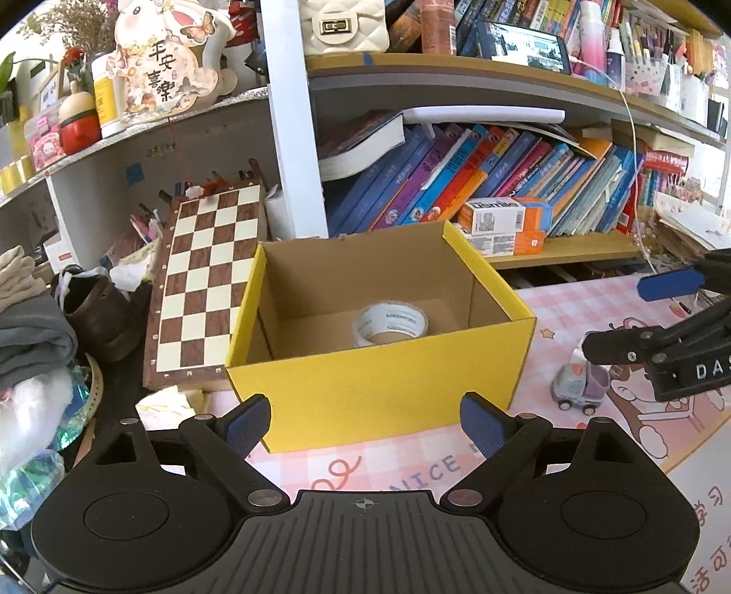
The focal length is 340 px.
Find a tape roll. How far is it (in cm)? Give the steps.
Pixel: (390, 323)
Endpoints: (352, 328), (426, 316)
Span in pixels = sqrt((426 - 352)^2 + (328 - 316)^2) = 75 px
Actual span: about 8.3 cm
Depth = focal length * actual span / span in pixels = 340 * 8.3 / 75 = 37.6 cm
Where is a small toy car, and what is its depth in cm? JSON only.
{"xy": [576, 386], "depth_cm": 28.8}
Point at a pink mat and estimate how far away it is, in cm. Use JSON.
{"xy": [589, 301], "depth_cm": 45.1}
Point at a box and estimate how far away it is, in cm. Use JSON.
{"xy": [378, 392], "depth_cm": 26.2}
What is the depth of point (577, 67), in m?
0.35
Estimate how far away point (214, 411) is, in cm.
33.8
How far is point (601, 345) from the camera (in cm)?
14.8
